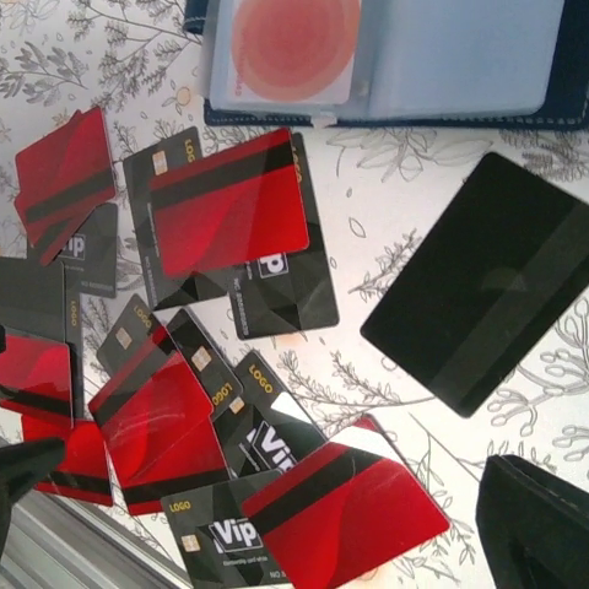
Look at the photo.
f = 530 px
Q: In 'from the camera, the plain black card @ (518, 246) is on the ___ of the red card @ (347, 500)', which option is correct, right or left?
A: right
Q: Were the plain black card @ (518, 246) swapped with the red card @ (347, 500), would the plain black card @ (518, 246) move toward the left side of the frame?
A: yes
